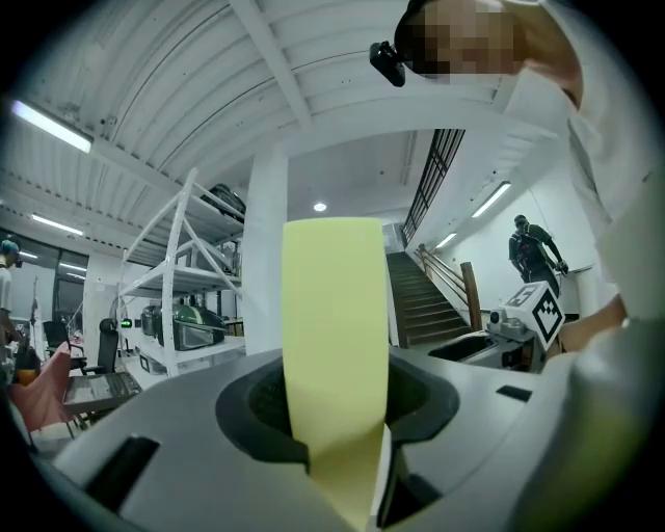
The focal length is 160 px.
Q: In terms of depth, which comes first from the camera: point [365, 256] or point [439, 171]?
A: point [365, 256]
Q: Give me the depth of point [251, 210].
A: 101.2 cm
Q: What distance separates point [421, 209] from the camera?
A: 404.5 cm
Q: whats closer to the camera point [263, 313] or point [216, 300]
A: point [263, 313]
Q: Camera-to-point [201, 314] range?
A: 68.7 cm
